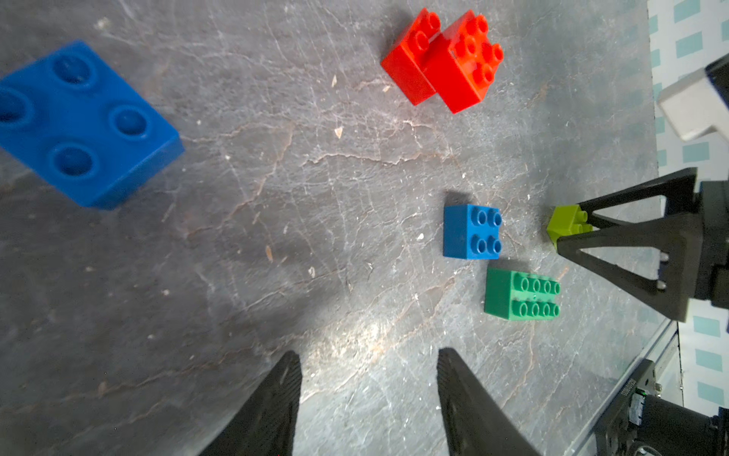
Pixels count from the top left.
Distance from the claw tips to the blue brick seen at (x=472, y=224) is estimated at 10.3 centimetres.
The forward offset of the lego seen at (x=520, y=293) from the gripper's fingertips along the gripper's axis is 7.8 centimetres.
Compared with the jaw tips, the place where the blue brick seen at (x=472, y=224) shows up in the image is higher.
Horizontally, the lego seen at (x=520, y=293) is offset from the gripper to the right.
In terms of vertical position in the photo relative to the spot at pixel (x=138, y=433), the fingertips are further up.
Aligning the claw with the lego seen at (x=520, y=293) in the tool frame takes 11.0 centimetres to the right and 3.7 centimetres down.
